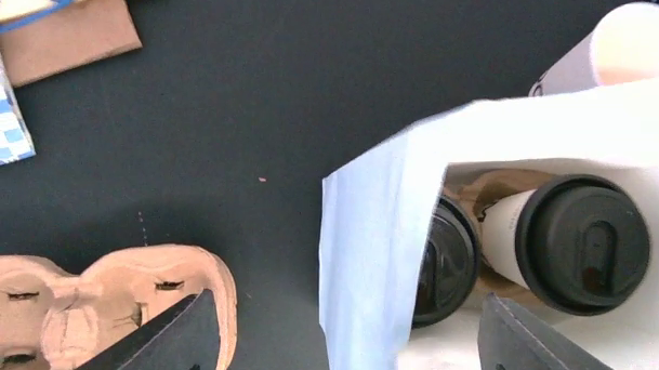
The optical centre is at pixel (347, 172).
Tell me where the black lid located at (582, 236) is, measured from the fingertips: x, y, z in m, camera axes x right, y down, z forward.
(0.138, 0.005, 0.151)
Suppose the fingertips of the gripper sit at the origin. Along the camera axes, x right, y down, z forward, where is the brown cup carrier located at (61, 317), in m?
(-0.189, 0.063, 0.181)
